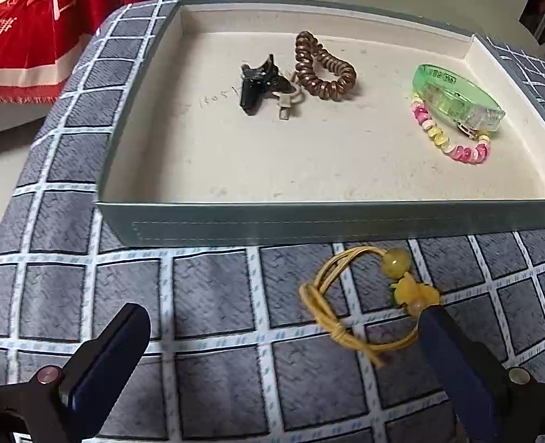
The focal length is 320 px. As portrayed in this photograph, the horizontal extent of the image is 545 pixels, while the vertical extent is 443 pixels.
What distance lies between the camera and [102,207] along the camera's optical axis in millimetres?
109

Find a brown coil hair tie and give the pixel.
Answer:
(324, 68)

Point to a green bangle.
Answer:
(458, 97)

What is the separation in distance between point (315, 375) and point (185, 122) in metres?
0.151

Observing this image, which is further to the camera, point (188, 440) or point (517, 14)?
point (517, 14)

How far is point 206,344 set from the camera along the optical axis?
120 millimetres

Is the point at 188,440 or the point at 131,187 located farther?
the point at 131,187

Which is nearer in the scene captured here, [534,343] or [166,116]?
[534,343]

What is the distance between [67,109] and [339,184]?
184 millimetres

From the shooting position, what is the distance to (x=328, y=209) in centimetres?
11.8

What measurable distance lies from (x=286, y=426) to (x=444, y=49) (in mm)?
337

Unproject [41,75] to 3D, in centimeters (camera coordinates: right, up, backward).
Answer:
(-58.2, 35.7, -59.2)

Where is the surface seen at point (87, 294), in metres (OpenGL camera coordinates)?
(-0.084, -0.033, -0.127)

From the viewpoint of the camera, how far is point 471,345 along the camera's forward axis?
7.7 cm

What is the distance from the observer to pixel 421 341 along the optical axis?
10.2cm

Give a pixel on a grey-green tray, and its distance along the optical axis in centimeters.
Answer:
(348, 217), 12.5 centimeters

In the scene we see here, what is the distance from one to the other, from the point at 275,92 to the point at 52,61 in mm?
727

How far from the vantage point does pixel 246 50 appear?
227 mm

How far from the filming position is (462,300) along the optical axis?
0.134 m

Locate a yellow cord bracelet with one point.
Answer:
[364, 301]

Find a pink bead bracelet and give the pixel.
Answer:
(453, 141)

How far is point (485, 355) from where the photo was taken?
2.82 inches
